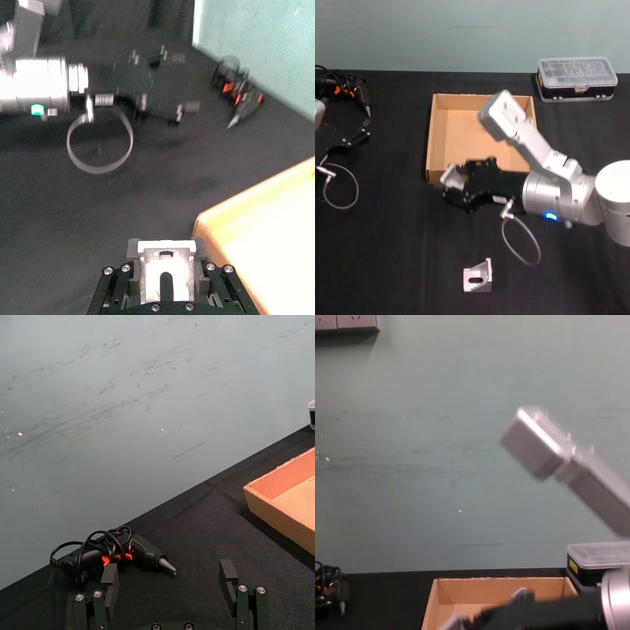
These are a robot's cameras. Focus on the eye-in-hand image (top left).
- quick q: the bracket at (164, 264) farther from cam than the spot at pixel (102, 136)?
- No
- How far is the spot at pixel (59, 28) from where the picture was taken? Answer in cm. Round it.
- 70 cm
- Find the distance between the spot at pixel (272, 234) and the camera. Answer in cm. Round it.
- 30 cm
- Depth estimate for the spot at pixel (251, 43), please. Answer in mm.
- 847 mm
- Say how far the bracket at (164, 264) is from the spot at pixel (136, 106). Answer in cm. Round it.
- 18 cm
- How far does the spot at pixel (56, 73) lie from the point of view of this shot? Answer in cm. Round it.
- 26 cm
